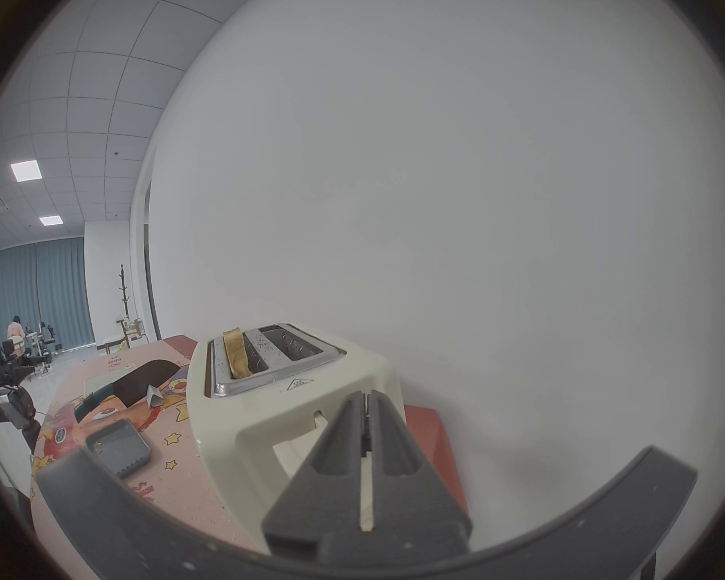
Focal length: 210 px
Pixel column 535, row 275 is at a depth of 192 millimeters.
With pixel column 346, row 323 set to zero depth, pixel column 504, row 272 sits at -118 millimeters.
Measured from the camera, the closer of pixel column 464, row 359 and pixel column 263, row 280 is pixel column 464, row 359.
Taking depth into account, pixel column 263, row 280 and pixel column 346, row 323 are 223 millimeters apart.
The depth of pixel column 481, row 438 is 246 millimeters.
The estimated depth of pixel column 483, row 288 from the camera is 224 millimeters.
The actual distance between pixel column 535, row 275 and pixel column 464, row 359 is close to 138 millimeters.
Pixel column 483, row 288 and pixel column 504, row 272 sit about 31 millimeters from each other.
